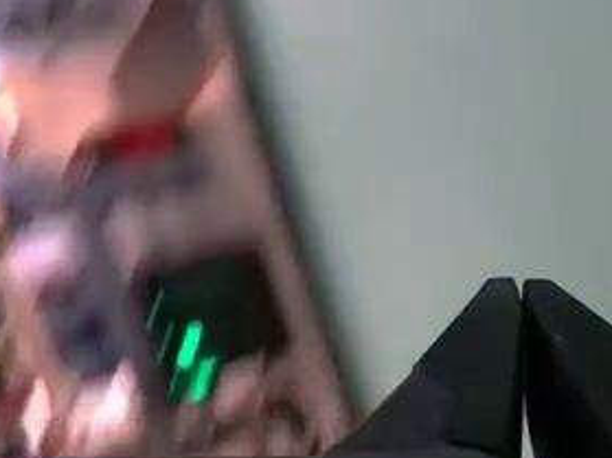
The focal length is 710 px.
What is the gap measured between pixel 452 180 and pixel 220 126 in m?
0.245

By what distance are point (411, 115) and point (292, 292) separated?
20.3 centimetres

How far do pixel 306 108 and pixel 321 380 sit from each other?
0.202 m

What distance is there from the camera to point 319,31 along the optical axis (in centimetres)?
44.2

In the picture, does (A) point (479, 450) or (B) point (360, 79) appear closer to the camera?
(A) point (479, 450)

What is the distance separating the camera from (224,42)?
1.763 ft

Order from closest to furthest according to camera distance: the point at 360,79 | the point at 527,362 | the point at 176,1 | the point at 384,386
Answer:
the point at 527,362 → the point at 360,79 → the point at 384,386 → the point at 176,1

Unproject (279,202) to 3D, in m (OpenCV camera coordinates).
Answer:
(-0.017, -0.020, 0.536)

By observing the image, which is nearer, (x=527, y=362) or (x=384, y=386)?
(x=527, y=362)

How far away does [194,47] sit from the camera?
0.564 metres

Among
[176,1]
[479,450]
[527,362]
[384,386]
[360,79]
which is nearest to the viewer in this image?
[479,450]

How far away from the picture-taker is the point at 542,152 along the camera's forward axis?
1.003 feet

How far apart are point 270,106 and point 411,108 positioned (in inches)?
6.45

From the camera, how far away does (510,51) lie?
1.009ft

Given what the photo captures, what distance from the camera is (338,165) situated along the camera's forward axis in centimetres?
46.5

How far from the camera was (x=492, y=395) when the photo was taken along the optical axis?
6.7cm

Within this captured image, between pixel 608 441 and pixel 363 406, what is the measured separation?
478 mm

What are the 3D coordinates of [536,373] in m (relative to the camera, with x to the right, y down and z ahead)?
(0.028, 0.018, 0.085)

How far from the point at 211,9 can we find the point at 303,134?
126 mm

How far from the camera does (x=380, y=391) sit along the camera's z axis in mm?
496

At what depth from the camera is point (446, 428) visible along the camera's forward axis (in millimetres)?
62

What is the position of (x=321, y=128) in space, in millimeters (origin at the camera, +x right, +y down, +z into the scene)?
(12, -66, 471)

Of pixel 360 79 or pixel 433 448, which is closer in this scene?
pixel 433 448
